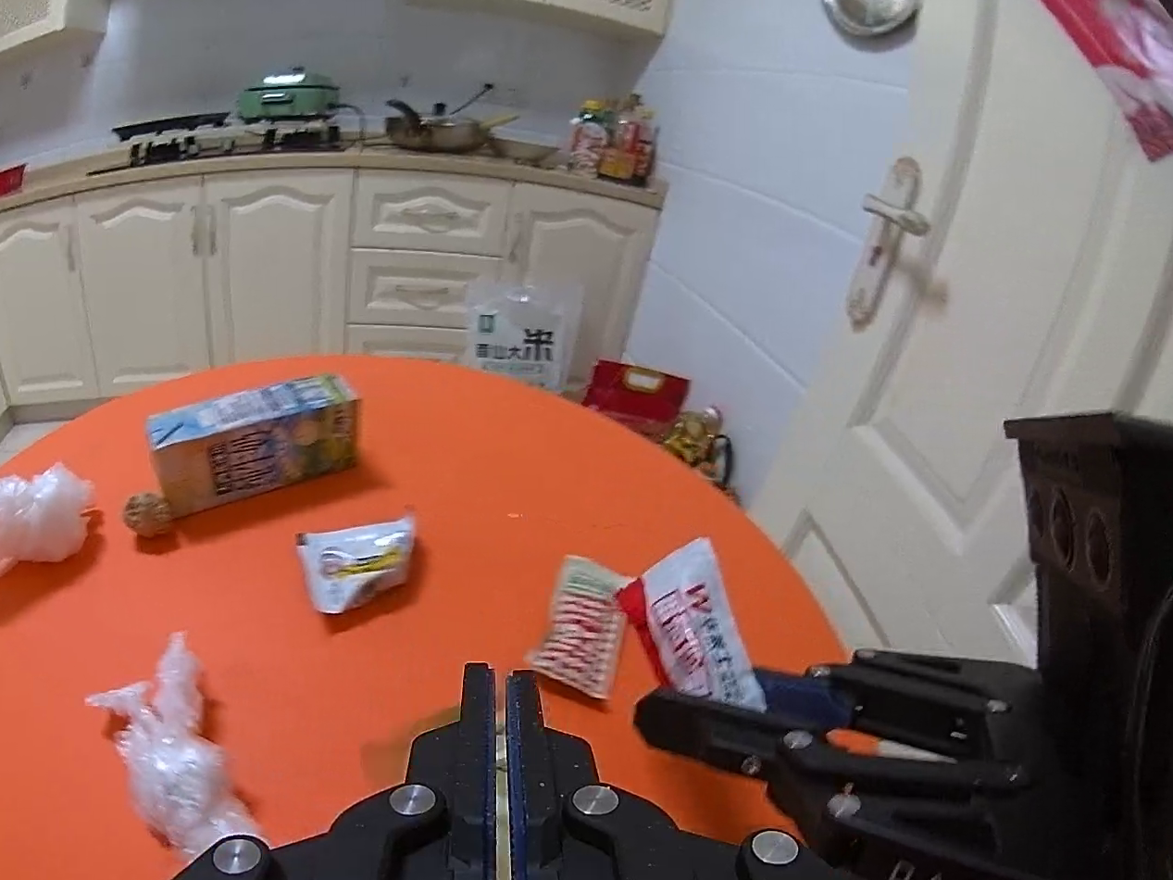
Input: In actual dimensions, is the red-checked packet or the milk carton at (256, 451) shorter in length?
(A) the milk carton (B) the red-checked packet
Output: (B) the red-checked packet
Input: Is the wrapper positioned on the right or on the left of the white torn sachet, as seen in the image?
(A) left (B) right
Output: (B) right
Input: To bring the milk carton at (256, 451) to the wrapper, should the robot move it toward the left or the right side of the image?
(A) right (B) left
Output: (A) right
